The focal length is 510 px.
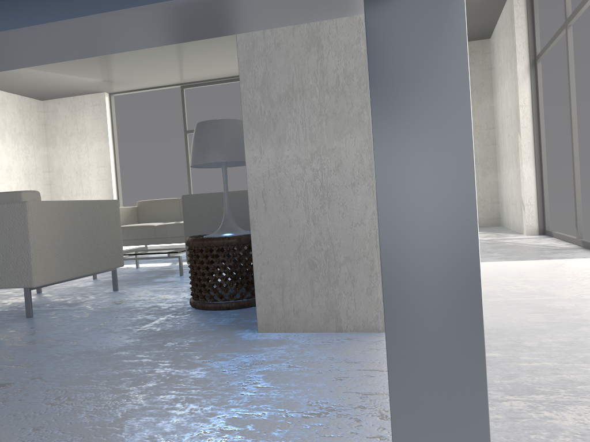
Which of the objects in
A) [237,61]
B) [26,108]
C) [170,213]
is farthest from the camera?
[26,108]

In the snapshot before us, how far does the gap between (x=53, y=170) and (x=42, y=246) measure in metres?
6.59

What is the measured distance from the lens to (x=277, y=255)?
1929 millimetres

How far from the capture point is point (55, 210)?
108 inches

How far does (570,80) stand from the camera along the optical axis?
3.98 meters

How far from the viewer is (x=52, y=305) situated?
293 cm

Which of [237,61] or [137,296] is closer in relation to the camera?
[137,296]

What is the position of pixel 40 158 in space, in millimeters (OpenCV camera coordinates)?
(-4196, -1029, 8408)

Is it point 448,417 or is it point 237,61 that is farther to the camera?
point 237,61

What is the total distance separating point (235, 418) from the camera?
1183 mm

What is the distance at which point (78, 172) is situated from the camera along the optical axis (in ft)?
27.7

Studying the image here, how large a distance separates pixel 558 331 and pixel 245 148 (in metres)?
1.27

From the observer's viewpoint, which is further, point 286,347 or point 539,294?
point 539,294

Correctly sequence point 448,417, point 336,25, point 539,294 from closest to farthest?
point 448,417
point 336,25
point 539,294

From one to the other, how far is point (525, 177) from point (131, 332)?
4.38 meters

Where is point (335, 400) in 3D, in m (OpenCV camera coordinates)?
(0.10, 0.44, 1.24)

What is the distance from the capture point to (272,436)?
1.08 m

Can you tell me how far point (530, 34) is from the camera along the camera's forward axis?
5.07 meters

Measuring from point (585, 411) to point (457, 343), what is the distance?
764mm

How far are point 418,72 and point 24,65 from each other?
1.89 ft

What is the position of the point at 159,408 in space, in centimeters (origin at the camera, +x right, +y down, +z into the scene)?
(-34, 47, 127)

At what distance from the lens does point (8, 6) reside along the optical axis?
613 millimetres

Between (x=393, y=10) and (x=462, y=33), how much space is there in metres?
0.07
